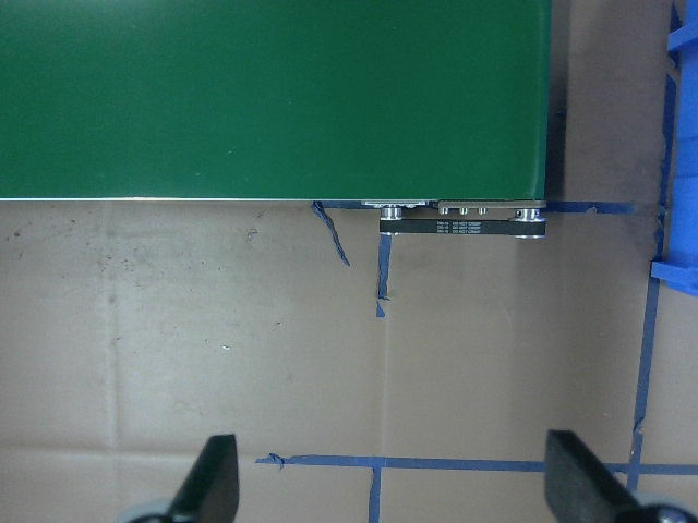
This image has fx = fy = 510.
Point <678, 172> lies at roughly 43 centimetres from the camera.
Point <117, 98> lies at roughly 37 centimetres from the camera.
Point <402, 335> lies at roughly 46 centimetres from the camera.
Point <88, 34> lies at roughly 37 centimetres from the camera.
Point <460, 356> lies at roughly 46 centimetres from the camera.
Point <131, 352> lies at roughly 47 centimetres from the camera.
